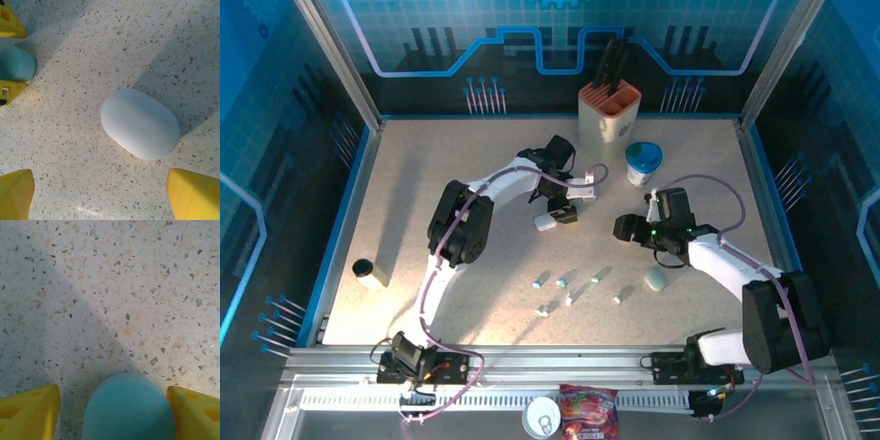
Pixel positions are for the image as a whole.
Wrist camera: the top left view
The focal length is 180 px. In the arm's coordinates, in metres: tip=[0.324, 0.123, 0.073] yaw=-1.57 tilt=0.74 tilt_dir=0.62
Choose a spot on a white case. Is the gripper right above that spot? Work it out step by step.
White case: at (140, 124)
Where the gripper would land: (135, 161)
Offset right in the image ~ 0.012 m
Offset up in the image ~ 0.029 m
Image right, in the arm's axes = (cos(yaw), sin(yaw)) = (cos(-1.57), sin(-1.57)) = (0.001, -1.000)
Image up, in the arm's axes = (-sin(yaw), cos(yaw)) = (1.000, 0.001)
Move = offset right * image right + offset up * image up = 0.012 * (0.001, -1.000) + 0.029 * (1.000, 0.001) = (0.029, -0.012) m
Goal = tip + move = (0.324, 0.123) + (0.029, -0.012) = (0.353, 0.111) m
Distance to move = sqrt(0.029**2 + (-0.012)**2) = 0.031 m
Lined up (within 0.02 m)? 0.031 >= 0.02, so no
